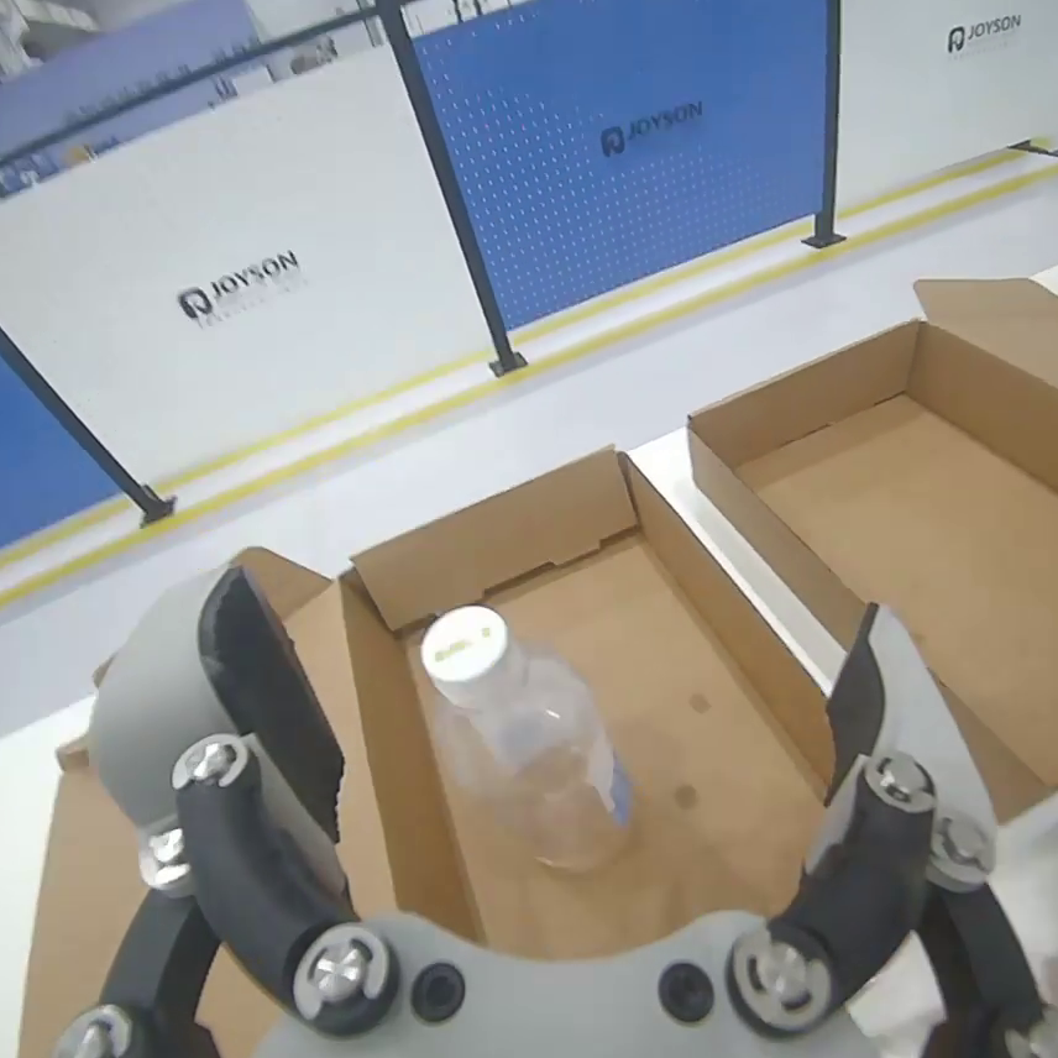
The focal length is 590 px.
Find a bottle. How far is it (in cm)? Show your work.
Pixel: (520, 732)
Edge pixels: (472, 791), (581, 680)
Size in the image = √((581 − 472)² + (791 − 680)²) = 156 px
Physical size ≈ 5.9 cm
Depth = focal length × physical size ÷ size in the image = 590 × 5.9 ÷ 156 = 22.3 cm
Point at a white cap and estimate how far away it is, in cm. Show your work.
Pixel: (466, 645)
Edge pixels: (436, 686), (503, 619)
Size in the image = √((503 − 436)² + (686 − 619)²) = 95 px
Physical size ≈ 3.0 cm
Depth = focal length × physical size ÷ size in the image = 590 × 3.0 ÷ 95 = 18.6 cm
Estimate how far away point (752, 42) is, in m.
1.906
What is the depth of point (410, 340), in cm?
223.8
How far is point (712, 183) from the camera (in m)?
2.194
